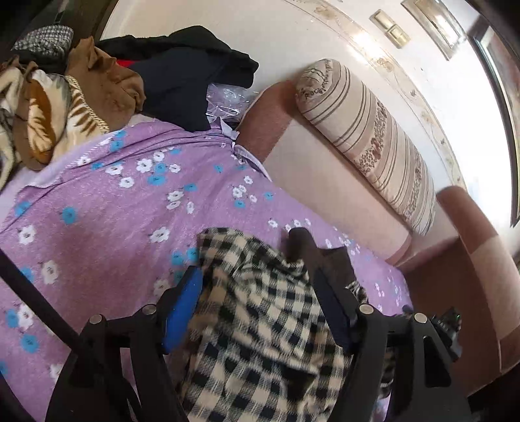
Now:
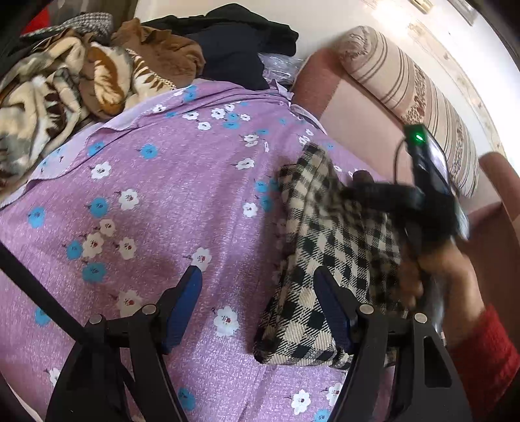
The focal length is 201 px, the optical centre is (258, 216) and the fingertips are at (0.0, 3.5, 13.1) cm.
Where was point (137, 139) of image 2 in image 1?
[59, 199]
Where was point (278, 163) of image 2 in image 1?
[201, 227]
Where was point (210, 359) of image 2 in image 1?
out of view
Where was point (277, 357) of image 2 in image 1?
out of view
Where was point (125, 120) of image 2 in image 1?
[49, 176]
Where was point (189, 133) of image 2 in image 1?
[109, 193]
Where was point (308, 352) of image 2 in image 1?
out of view
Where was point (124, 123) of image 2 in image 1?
[48, 180]
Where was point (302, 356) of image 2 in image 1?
out of view
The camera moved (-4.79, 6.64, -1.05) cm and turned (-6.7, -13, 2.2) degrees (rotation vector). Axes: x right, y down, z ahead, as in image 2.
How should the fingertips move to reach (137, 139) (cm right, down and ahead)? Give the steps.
Same point in image 1: (59, 199)
Lens distortion: too large to triangulate
Estimated depth ≈ 21.1 cm
Right of the camera ≈ -15.5 cm
Down from the camera ≈ -9.9 cm
Offset = (right, down, depth) - fingertips = (-15.5, -9.9, 21.1) - (0.0, 3.5, 13.1) = (-15.5, -13.4, 8.0) cm
Would the fingertips close on that exact spot? no
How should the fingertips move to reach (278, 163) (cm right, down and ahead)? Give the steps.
Same point in image 1: (201, 227)
Lens distortion: small
With the camera's turn undone = (201, 227) rotated by (6.7, 13, -2.2) degrees = (248, 205)
Parallax in y = 205 - 163 = 42 px
Pixels from centre = 205 - 216 = -11 px
Depth = (focal length · move down - pixels from centre · move ahead) / parallax = (201 · 6.64 - (-11) · (-1.05)) / 42 = (1334.64 - 11.55) / 42 = 1323.09 / 42 = 31.5 cm
Right of the camera ≈ 3.3 cm
Down from the camera ≈ -8.5 cm
Offset = (right, down, depth) - fingertips = (3.3, -8.5, 31.5) - (0.0, 3.5, 13.1) = (3.3, -12.0, 18.4) cm
Would the fingertips close on that exact spot? no
